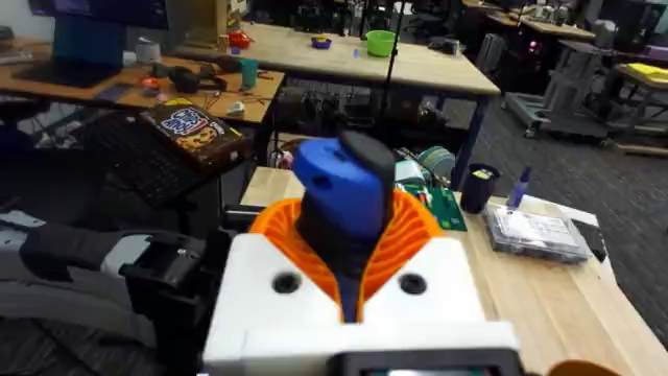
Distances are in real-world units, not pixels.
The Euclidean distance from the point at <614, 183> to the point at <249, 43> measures 2.918 meters.
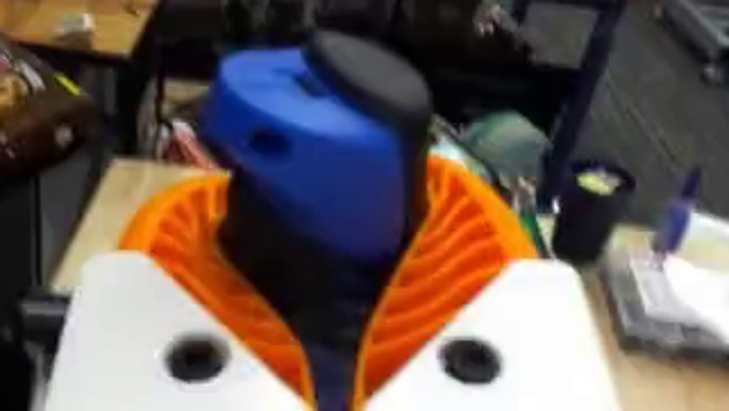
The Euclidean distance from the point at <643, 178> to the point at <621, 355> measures 2.195 meters.
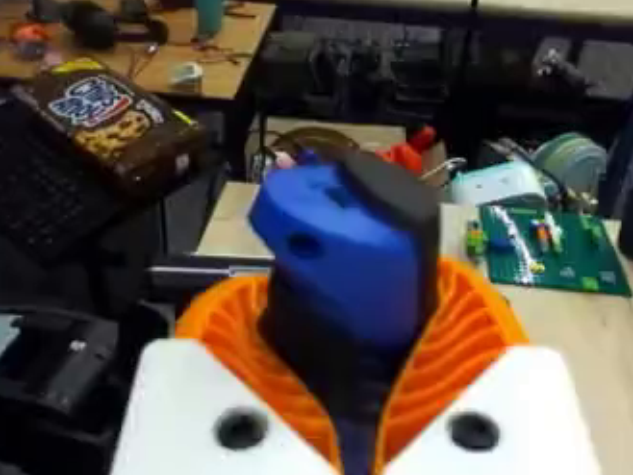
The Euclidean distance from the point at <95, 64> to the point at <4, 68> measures 0.522 meters.
